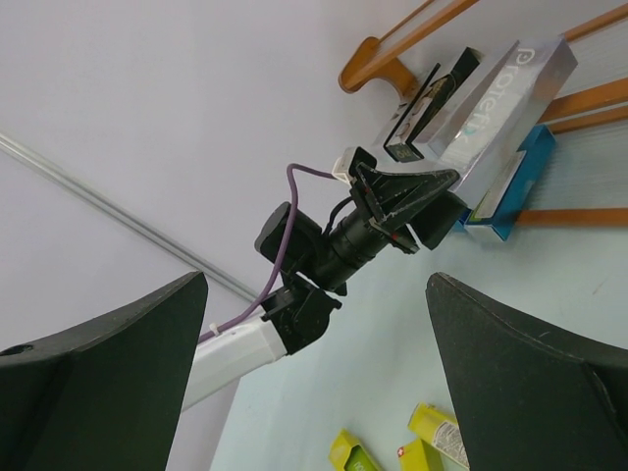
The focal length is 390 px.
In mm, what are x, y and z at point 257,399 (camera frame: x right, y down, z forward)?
(-138, 368, 866)

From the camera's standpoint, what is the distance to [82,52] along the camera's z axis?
2.422 ft

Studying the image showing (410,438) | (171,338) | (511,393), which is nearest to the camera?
(511,393)

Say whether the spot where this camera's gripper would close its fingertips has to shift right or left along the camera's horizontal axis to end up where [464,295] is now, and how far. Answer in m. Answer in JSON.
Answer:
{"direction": "right", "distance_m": 0.045}

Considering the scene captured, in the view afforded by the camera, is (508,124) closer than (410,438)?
Yes

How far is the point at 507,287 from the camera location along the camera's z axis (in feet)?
1.65

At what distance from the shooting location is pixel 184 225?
1032mm

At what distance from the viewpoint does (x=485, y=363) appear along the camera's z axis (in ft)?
0.32

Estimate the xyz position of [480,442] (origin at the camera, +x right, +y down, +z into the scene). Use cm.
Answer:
(4.3, 5.5, 10.2)

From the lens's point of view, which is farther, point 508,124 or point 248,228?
point 248,228

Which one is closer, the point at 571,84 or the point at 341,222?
the point at 341,222

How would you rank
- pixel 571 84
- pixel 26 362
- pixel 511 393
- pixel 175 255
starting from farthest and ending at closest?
pixel 175 255 > pixel 571 84 > pixel 511 393 > pixel 26 362

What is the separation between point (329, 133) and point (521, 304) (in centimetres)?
47.2

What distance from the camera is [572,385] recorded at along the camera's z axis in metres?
0.06

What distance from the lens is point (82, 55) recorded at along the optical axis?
2.438ft

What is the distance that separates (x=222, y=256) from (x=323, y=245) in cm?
70.6

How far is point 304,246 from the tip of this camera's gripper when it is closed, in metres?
0.29

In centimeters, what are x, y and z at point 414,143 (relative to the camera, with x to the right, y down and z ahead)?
(12.5, -12.3, 50.0)

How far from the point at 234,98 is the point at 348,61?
0.827 feet

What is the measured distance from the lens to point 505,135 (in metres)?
0.36

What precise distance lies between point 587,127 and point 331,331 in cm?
55.5

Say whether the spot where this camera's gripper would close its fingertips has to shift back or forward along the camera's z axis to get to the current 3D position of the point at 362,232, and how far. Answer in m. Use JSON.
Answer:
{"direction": "forward", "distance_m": 0.278}

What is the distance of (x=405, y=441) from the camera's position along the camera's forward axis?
49.0 centimetres

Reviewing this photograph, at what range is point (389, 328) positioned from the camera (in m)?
0.64

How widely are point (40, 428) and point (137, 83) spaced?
84.0 cm

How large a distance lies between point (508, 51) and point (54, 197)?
103.3 centimetres

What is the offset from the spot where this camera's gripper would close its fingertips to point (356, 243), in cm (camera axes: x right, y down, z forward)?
(4.4, -1.0, 28.4)
